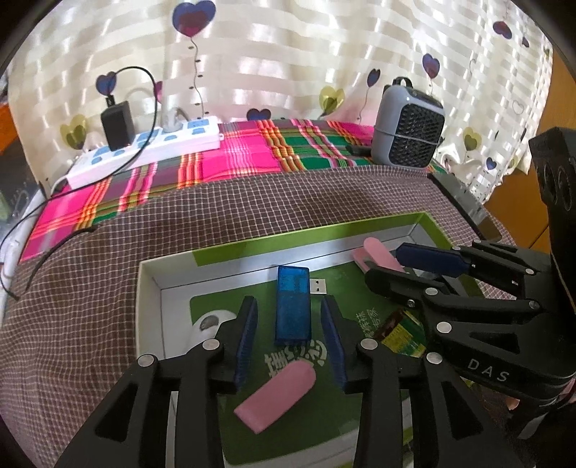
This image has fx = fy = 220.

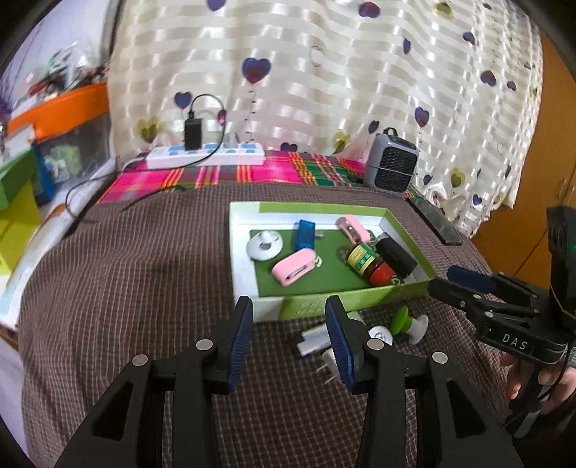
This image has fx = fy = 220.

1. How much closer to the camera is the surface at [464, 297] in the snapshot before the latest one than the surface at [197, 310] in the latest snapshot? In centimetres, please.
10.8
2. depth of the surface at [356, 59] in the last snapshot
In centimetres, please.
37.7
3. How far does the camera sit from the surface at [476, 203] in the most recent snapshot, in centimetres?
66.9
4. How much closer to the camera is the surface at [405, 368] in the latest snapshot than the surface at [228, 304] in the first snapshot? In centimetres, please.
8.3
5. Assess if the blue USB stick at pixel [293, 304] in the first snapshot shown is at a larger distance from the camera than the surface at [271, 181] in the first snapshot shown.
No
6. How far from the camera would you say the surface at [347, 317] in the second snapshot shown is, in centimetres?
9.1
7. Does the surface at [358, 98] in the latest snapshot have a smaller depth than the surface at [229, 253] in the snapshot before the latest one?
No
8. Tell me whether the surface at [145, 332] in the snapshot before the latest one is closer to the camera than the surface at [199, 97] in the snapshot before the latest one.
Yes
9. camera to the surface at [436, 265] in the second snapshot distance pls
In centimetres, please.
30.2
